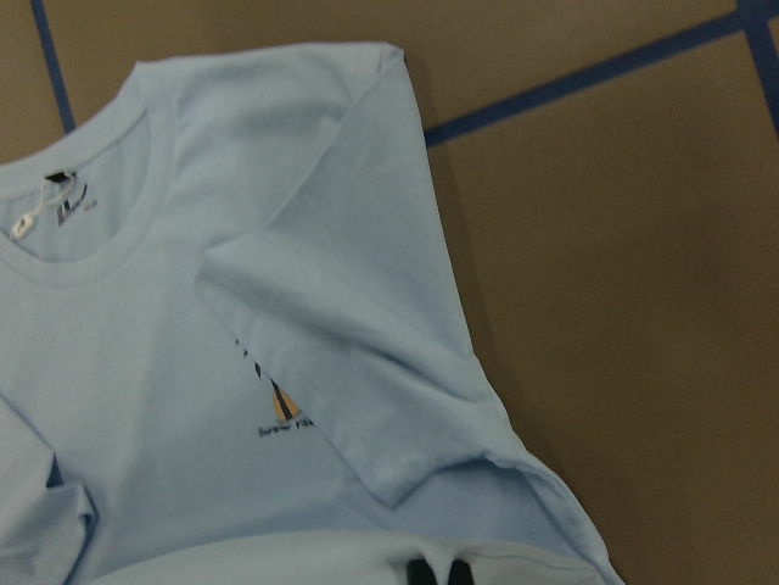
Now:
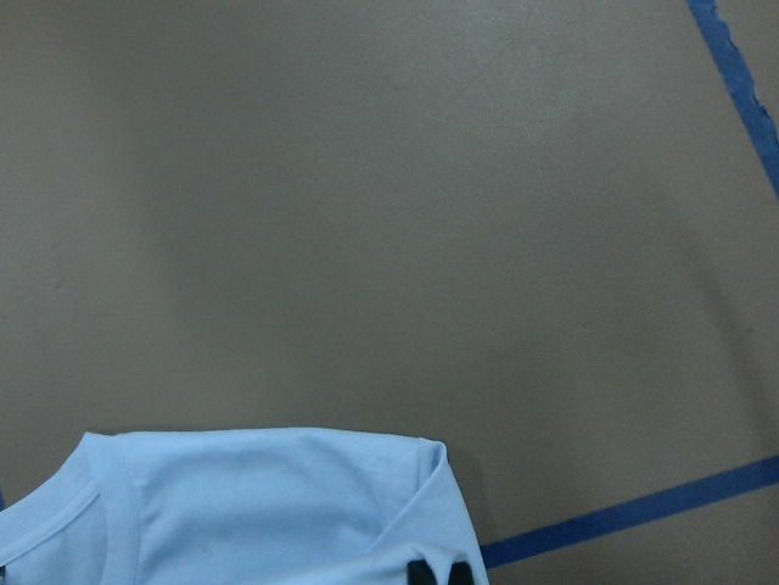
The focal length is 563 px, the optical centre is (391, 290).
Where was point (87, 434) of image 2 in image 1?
[137, 63]
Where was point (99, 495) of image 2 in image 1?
[146, 110]
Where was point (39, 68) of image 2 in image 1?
out of view
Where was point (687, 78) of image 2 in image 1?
out of view
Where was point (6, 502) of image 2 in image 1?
[76, 122]
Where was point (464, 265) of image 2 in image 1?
out of view
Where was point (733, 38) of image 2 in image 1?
out of view
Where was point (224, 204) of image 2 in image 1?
out of view
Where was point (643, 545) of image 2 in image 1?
[545, 118]
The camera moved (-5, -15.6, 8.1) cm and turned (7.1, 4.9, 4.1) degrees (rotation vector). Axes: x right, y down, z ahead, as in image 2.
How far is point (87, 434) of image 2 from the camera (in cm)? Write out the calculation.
In image 1: (137, 63)
Lens distortion: small
Without the rotation = (137, 63) rotated by (-7.1, -4.9, -4.1) degrees = (75, 153)
Disparity in y = 153 − 434 = -281 px
Pixels from centre = 153 − 290 = -137 px
Depth = (focal length × move down − pixels from centre × move ahead) ÷ disparity = (563 × (-15.6) − (-137) × 8.1) ÷ (-281) = (-8782.8 − (-1109.7)) ÷ (-281) = -7673.1 ÷ (-281) = 27.3 cm
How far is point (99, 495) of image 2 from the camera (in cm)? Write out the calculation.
In image 1: (146, 110)
Lens distortion: small
Without the rotation = (146, 110) rotated by (-7.1, -4.9, -4.1) degrees = (85, 198)
Disparity in y = 198 − 495 = -297 px
Pixels from centre = 198 − 290 = -92 px
Depth = (focal length × move down − pixels from centre × move ahead) ÷ disparity = (563 × (-15.6) − (-92) × 8.1) ÷ (-297) = (-8782.8 − (-745.2)) ÷ (-297) = -8037.6 ÷ (-297) = 27.1 cm
